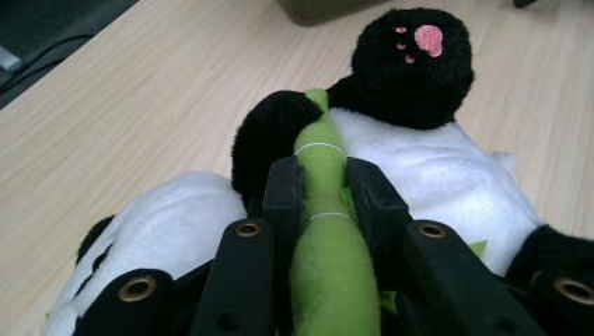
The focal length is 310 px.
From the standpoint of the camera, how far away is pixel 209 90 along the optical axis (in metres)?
0.315

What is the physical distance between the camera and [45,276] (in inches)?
9.21

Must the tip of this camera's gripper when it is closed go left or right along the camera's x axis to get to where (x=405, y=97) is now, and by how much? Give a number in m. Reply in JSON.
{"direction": "right", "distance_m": 0.036}

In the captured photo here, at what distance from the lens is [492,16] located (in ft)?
1.126

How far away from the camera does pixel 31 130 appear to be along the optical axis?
30.5 cm

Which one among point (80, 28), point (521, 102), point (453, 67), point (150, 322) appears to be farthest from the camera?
point (80, 28)

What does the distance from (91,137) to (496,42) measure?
42.8 cm

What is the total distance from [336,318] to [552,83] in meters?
0.350

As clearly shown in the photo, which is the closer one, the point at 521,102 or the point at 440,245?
the point at 440,245

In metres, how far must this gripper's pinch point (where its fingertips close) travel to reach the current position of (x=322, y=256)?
0.044

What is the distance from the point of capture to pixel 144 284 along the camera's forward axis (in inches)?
2.42

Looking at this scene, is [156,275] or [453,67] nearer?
[156,275]

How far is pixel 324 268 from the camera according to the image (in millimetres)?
69

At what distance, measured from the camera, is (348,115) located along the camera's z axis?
0.161 metres

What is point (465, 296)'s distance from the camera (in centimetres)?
5.3

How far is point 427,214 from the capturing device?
104mm

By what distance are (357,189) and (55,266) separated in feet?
0.866

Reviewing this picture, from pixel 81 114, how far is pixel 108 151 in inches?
2.55

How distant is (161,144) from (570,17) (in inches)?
17.86

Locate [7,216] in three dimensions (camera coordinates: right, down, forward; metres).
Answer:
(-0.250, 0.041, 0.261)

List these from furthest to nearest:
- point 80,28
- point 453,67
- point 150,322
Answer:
point 80,28
point 453,67
point 150,322

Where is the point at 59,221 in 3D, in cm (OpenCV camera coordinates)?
(-20.1, 4.5, 25.5)

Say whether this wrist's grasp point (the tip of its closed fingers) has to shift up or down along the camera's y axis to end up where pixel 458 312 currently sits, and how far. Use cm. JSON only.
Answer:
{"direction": "down", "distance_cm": 1.6}

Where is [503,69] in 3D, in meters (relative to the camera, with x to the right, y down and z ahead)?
(0.208, -0.100, 0.304)

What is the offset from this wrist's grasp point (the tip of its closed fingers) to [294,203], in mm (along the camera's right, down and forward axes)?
(-10, 2, -36)

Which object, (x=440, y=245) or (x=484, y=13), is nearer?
(x=440, y=245)

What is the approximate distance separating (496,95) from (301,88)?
18.7 centimetres
